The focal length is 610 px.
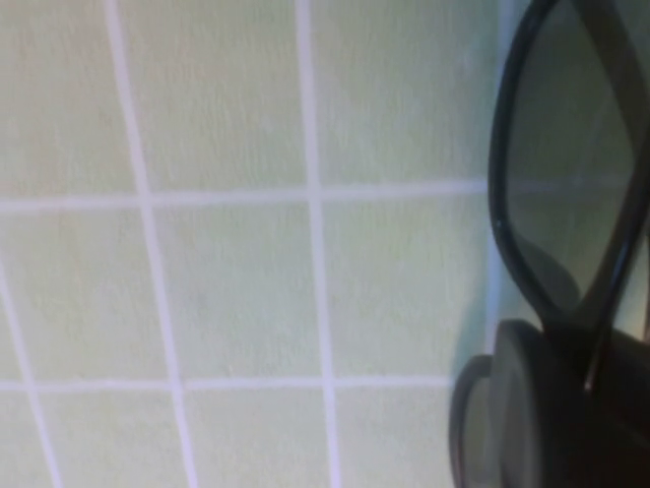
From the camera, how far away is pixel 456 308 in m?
0.157

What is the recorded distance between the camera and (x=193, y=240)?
6.08 inches

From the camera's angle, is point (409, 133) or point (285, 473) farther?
point (285, 473)

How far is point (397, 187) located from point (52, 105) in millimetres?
83

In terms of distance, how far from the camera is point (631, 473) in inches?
2.73

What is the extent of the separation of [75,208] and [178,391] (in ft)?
0.183

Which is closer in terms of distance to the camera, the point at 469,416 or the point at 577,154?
the point at 577,154

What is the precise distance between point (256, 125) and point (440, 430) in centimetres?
9.5

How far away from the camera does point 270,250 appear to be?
0.506 feet

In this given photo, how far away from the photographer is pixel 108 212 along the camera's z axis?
15.3 centimetres

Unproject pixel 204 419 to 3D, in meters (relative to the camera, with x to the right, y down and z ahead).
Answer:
(-0.033, 0.045, 0.172)

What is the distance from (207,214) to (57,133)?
3.9 cm

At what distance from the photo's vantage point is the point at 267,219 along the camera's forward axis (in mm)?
151

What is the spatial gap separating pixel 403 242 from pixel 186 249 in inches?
2.15

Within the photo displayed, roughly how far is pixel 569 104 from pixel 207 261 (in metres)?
0.092

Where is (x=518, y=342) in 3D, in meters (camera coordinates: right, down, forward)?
(0.033, 0.014, 0.105)

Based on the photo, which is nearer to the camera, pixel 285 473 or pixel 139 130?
pixel 139 130

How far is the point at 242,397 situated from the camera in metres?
0.169

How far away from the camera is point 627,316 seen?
0.509ft

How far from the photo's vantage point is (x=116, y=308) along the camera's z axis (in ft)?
0.532

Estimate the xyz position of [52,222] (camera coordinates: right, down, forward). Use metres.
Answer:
(-0.067, -0.009, 0.155)
